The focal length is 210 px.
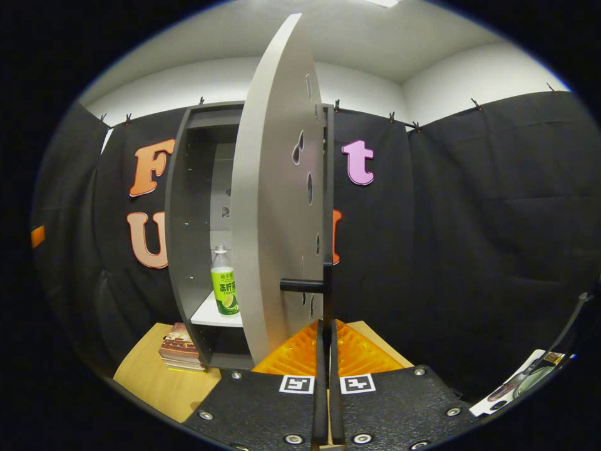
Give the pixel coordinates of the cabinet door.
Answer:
[272,188]

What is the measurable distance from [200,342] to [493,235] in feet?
3.309

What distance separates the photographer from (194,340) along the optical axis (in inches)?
10.23

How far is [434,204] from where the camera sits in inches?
33.39

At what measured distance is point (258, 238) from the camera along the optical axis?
9.8 centimetres

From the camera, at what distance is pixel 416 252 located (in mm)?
952

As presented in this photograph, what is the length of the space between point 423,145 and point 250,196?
117.5 cm

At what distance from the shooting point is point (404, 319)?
94.2cm

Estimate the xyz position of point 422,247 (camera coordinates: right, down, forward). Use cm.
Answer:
(64.4, 13.3, 91.9)

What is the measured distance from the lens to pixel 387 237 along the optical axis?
2.955 feet

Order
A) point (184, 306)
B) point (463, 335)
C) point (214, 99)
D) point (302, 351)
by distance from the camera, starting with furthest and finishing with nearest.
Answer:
point (214, 99)
point (463, 335)
point (184, 306)
point (302, 351)

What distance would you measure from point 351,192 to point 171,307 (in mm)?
1020

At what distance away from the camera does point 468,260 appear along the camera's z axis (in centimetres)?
64.0

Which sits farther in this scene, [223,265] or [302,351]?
[223,265]

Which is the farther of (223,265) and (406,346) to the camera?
(406,346)

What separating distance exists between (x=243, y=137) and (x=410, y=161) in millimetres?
1144

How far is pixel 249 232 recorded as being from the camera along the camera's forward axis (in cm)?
9.7

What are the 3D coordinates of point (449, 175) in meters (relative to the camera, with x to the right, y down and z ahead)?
(0.709, -0.284, 0.748)
